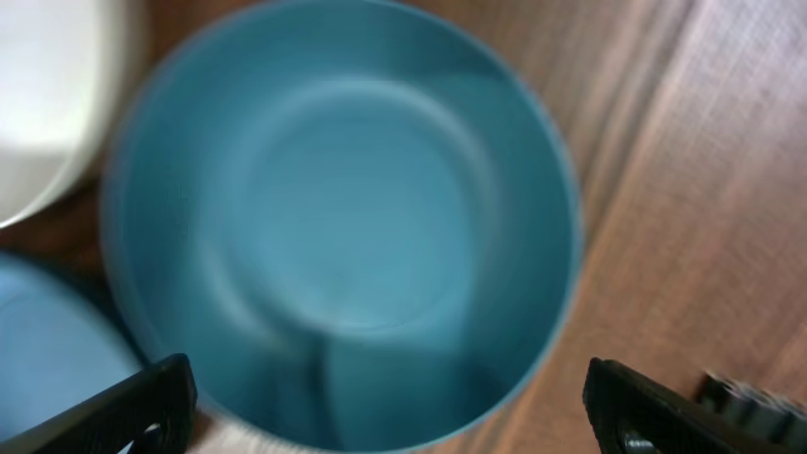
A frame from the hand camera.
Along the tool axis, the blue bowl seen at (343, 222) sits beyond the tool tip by 12.6 cm.
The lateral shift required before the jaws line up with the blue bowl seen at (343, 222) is 3.0 cm to the left.
